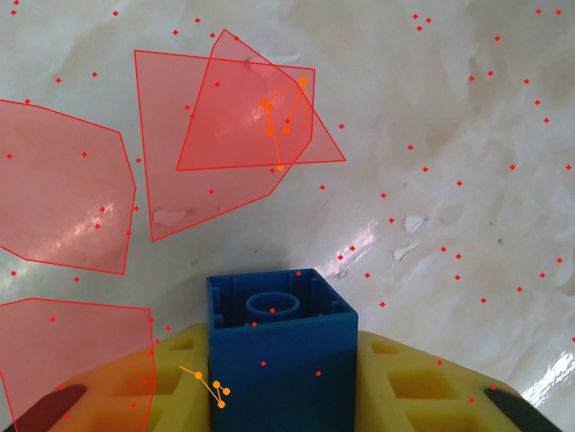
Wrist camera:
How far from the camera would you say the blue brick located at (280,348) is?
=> 7.3cm.
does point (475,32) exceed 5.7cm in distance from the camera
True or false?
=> True.
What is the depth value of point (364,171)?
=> 12.0cm.
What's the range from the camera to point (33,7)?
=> 8.6cm.
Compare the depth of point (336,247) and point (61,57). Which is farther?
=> Point (336,247).
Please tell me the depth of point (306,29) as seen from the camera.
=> 10.8cm.
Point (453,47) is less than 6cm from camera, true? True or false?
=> False.
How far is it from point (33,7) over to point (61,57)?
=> 1.2cm.
